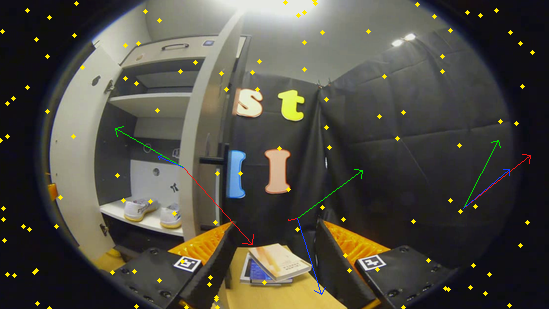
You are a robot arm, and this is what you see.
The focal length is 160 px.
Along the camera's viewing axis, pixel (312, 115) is 110.5cm out.
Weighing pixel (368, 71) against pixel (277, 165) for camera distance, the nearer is pixel (368, 71).
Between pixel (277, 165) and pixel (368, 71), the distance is 86.8cm.
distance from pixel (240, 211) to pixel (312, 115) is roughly 90.2cm
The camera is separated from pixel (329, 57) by 121.5cm.
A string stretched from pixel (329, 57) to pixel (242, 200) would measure 163.8cm.
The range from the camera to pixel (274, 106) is 106.1cm.
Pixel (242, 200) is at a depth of 93.8cm.
